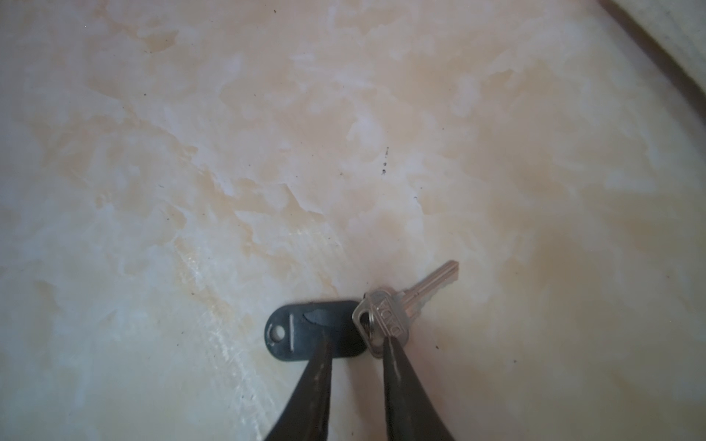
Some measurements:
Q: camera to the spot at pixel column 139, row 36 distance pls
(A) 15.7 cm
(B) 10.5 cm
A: (A) 15.7 cm
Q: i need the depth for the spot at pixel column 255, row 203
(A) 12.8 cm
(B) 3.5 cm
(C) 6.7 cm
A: (A) 12.8 cm
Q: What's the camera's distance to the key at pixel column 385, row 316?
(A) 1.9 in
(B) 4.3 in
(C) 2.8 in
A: (B) 4.3 in
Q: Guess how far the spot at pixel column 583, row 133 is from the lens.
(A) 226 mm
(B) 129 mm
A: (B) 129 mm
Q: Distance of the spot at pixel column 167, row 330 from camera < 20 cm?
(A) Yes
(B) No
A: (A) Yes
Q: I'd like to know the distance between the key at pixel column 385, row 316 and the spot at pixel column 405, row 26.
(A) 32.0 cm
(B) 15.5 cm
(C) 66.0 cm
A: (B) 15.5 cm
